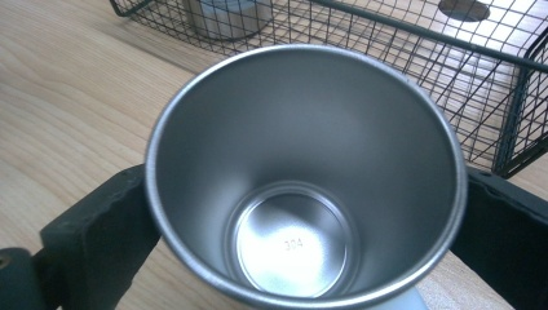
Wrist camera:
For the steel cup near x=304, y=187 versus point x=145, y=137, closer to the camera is the steel cup near x=304, y=187.
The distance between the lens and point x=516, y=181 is 18 cm.
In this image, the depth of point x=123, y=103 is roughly 23 cm.
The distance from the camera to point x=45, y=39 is 29 cm.
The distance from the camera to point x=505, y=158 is 19 cm.
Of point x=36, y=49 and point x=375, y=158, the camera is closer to point x=375, y=158.
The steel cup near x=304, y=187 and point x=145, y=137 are 14 cm apart.
